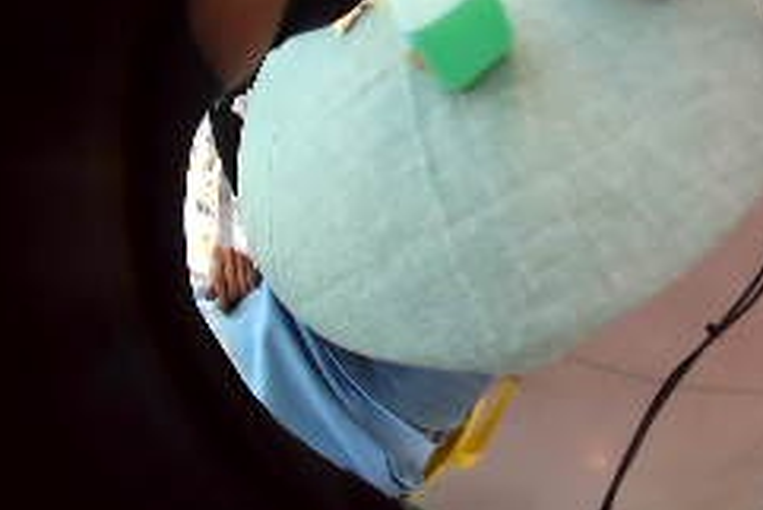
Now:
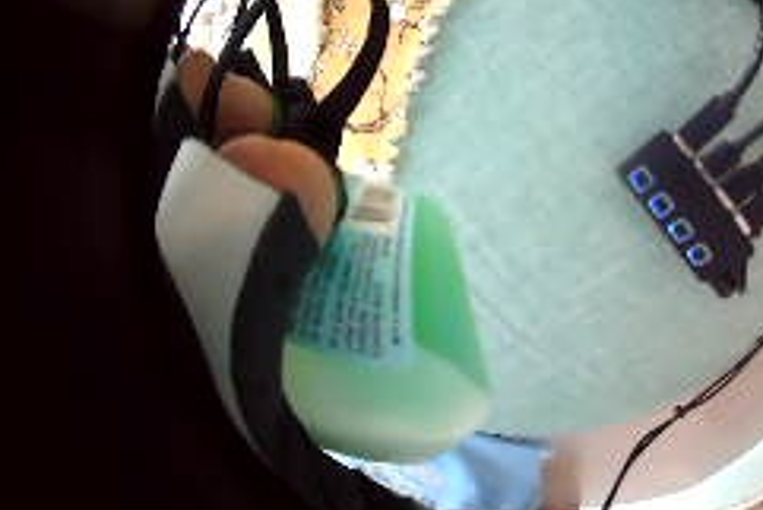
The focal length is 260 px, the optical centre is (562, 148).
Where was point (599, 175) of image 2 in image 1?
out of view
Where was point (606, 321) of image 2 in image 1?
[521, 19]
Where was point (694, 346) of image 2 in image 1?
[651, 82]
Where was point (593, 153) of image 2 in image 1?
out of view
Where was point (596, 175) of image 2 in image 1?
out of view
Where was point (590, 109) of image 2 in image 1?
out of view
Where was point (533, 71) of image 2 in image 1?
out of view
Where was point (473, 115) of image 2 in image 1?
out of view
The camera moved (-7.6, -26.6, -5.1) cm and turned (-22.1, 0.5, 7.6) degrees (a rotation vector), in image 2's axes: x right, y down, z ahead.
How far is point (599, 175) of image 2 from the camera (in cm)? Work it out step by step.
Same point in image 1: out of view, so can't triangulate
Depth ≈ 16.1 cm
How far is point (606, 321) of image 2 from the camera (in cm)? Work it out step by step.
Same point in image 1: (521, 19)
Lens distortion: too large to triangulate
Depth ≈ 16.6 cm
